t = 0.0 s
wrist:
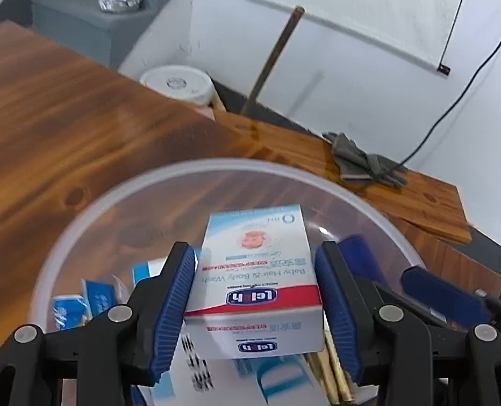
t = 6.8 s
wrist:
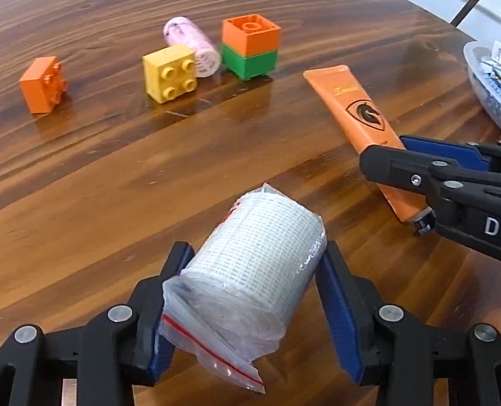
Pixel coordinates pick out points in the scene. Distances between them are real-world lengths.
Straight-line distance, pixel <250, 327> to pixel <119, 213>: 11 cm.
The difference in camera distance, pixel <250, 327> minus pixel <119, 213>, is -7 cm.
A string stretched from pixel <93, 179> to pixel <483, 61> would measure 40 cm.
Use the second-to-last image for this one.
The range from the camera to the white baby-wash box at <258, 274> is 11 cm.
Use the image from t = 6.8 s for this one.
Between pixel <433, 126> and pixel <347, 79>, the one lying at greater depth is pixel <433, 126>.
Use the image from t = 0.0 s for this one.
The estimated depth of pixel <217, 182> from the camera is 23 cm.
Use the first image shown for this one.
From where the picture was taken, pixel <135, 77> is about 129 cm away.
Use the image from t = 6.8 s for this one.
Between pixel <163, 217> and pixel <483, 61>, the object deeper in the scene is pixel <483, 61>.
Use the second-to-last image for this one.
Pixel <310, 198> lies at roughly 23 cm from the camera.
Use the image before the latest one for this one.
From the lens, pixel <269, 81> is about 126 cm away.
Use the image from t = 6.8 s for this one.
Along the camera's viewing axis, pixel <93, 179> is 18 cm out.
